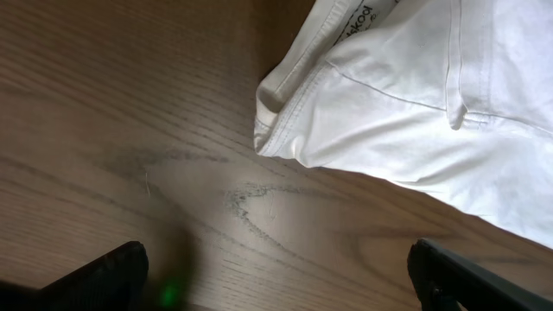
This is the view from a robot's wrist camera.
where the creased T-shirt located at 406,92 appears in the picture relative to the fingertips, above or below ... above
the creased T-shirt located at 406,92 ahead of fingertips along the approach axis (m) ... 0.127
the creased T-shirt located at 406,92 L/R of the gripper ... right
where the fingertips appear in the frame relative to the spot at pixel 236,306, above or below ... above
